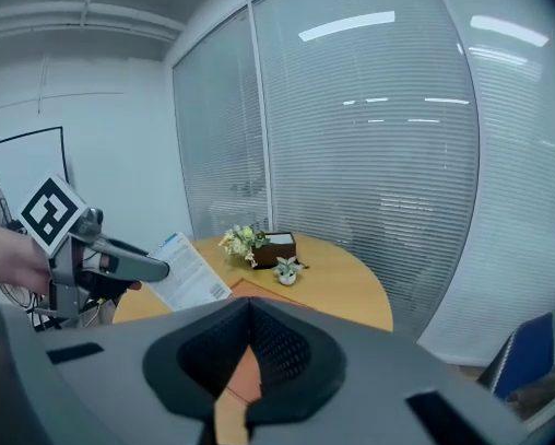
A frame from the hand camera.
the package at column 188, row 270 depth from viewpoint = 21.7 centimetres
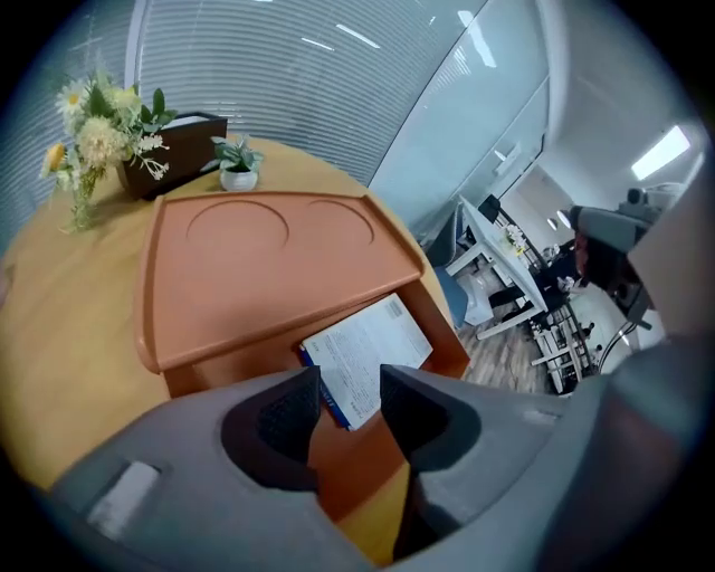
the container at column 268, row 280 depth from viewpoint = 11.1 centimetres
